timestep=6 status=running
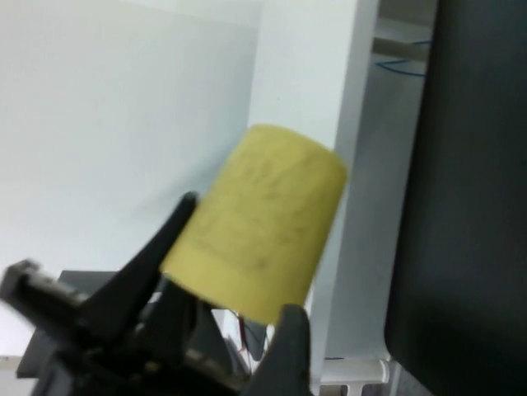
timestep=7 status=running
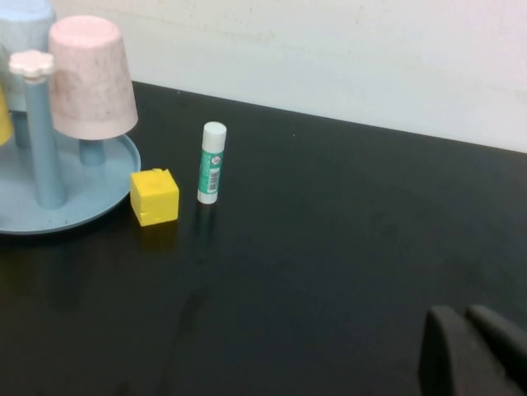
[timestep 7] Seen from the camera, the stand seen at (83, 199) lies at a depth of 16 inches.
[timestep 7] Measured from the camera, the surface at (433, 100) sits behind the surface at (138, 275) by 8 inches.
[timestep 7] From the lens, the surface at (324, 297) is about 15 inches away.
